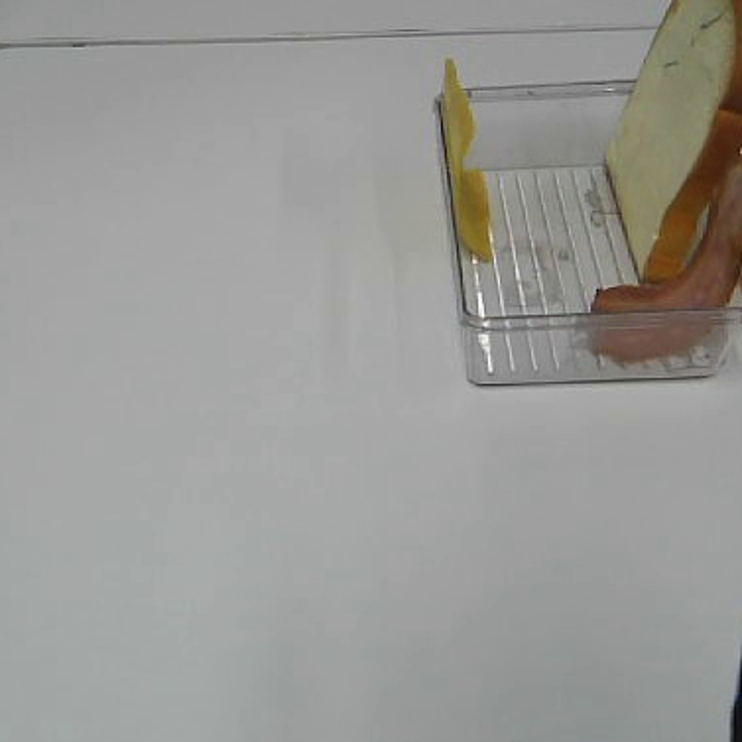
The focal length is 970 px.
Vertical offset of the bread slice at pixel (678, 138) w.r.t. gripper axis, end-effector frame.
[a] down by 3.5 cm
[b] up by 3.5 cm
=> b
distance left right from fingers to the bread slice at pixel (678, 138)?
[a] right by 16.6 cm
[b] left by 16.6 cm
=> a
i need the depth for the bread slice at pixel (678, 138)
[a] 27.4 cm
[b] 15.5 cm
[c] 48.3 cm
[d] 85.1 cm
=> c
